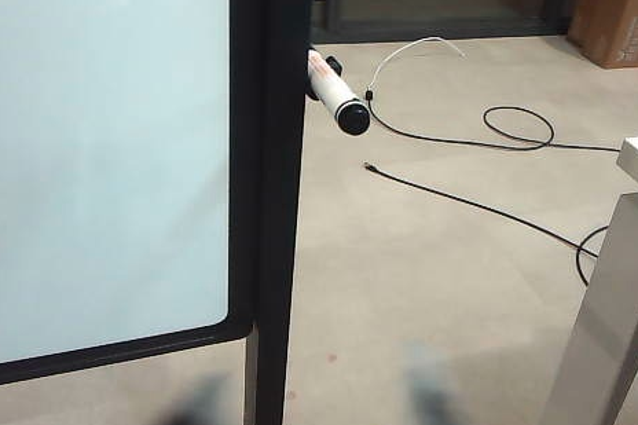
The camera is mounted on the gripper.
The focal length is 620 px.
**Tell me if the tool tip is pointed at the pen at <337, 99> with no more than 3cm of miss. Reply YES or NO.**
NO

**Is the whiteboard at <81, 81> sitting left or right of the fingertips?**
left

**How far in the gripper's pointing direction does the whiteboard at <81, 81> lie beyond the fingertips in centimetres? Roughly is fine. Digits only.**
19

